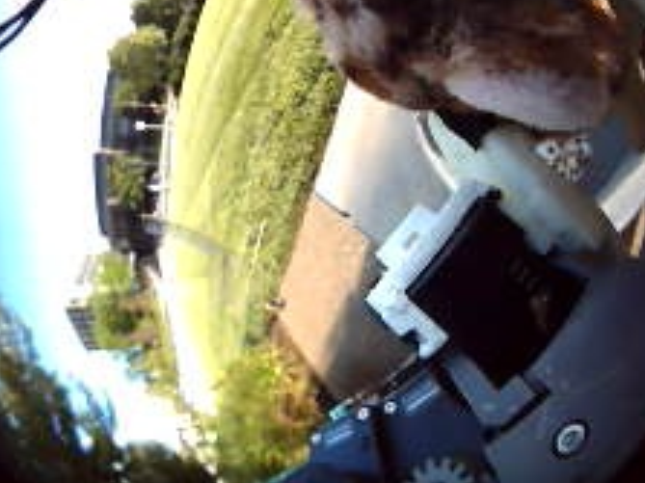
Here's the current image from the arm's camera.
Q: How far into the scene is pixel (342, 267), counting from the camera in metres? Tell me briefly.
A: It's about 1.36 meters away.
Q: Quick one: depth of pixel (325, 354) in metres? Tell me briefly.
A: About 1.63 meters.
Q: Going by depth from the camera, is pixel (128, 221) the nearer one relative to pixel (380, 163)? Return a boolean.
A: false
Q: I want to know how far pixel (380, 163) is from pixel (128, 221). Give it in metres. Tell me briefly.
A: Around 7.17 meters, point to point.
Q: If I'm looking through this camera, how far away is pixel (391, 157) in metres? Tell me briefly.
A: Depth: 0.42 meters.
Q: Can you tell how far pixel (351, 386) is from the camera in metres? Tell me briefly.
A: I'd say 1.46 meters.
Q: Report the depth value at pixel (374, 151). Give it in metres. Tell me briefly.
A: About 0.45 meters.
